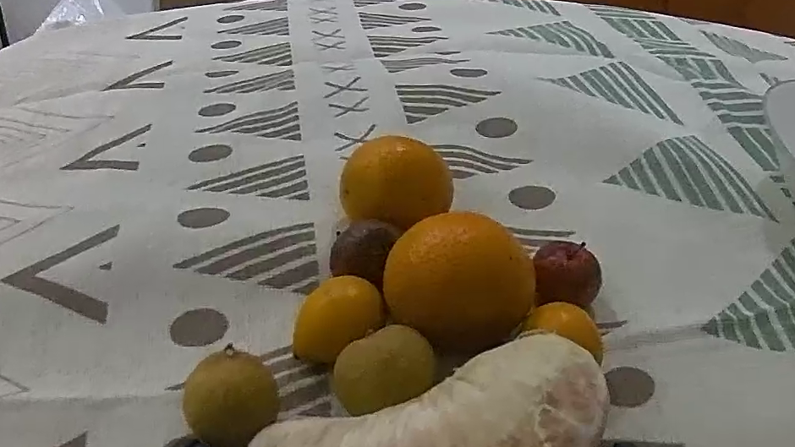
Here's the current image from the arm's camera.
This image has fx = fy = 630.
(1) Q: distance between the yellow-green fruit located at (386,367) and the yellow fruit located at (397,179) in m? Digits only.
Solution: 0.07
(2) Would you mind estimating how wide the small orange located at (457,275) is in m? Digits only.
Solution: 0.04
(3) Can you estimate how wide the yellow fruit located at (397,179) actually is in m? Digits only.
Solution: 0.04
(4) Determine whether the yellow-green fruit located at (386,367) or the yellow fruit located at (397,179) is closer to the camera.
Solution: yellow-green fruit
